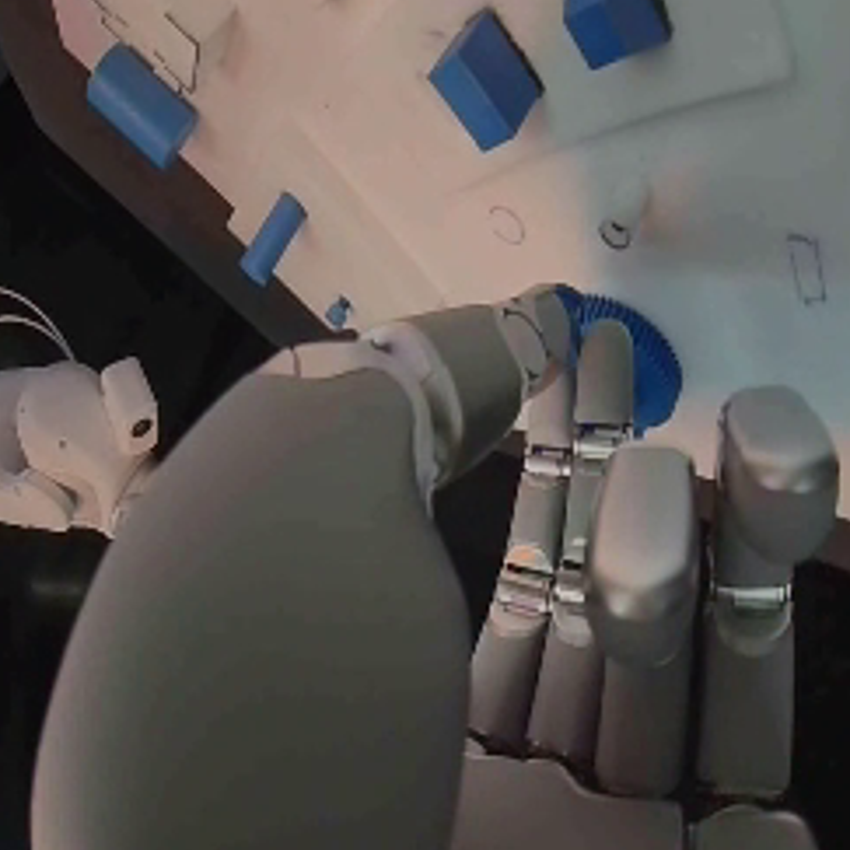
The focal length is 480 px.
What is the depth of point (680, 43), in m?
0.072
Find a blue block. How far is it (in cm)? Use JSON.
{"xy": [484, 75], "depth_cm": 9.2}
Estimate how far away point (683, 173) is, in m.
0.104
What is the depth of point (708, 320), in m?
0.138
